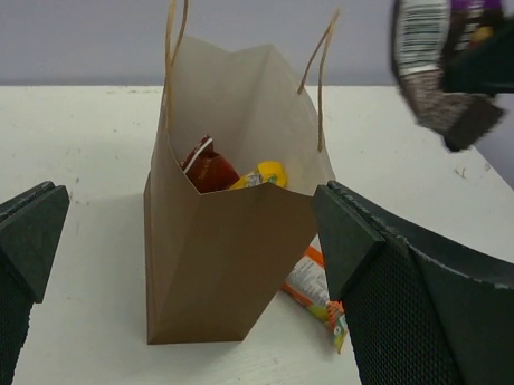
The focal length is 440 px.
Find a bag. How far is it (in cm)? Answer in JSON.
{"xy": [222, 249], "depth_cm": 35.4}
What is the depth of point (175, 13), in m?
0.722
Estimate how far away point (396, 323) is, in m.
0.092
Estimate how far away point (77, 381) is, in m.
0.439
